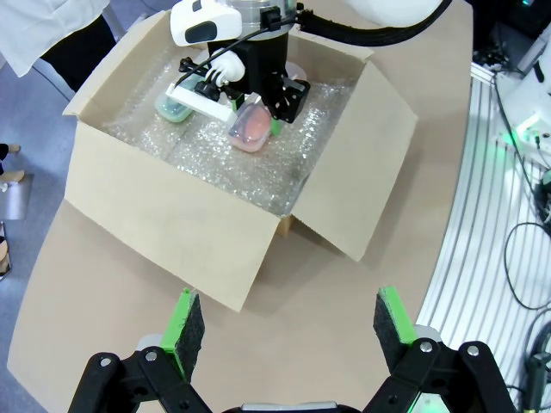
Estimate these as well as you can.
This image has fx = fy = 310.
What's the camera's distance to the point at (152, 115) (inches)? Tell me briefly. The range from the camera to the point at (152, 115) is 19.1 inches.
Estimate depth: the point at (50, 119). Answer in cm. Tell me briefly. From the lens, the point at (50, 119) is about 161.7 centimetres away.
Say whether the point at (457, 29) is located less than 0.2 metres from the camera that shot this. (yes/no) no
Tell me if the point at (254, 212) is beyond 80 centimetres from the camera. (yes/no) no
